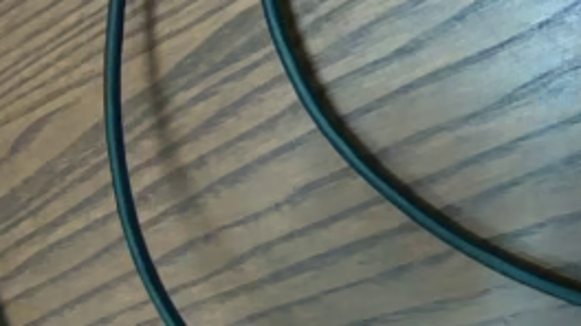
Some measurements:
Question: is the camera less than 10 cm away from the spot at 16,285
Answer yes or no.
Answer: No

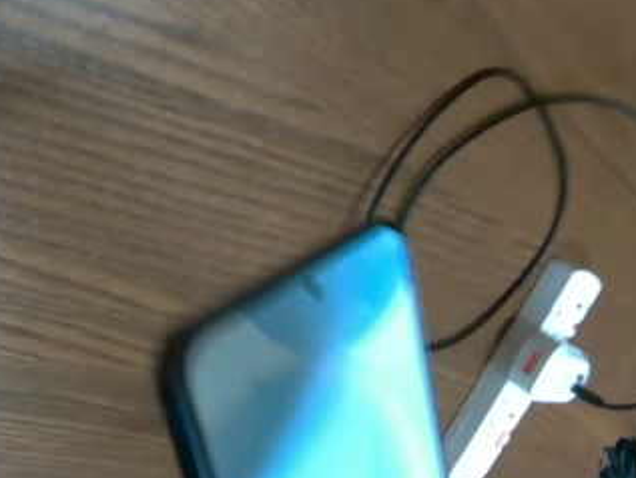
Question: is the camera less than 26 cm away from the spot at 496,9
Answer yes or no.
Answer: No

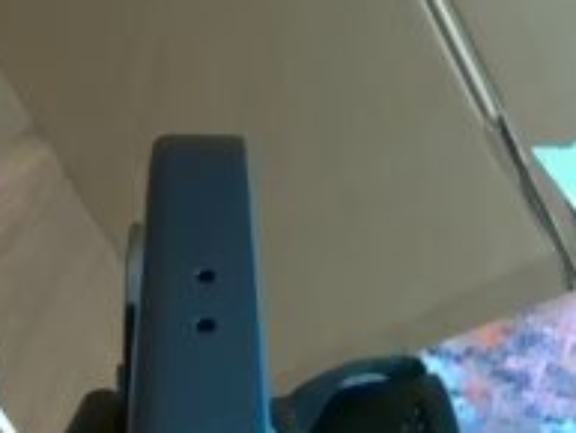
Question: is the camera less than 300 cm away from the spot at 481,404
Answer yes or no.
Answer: Yes

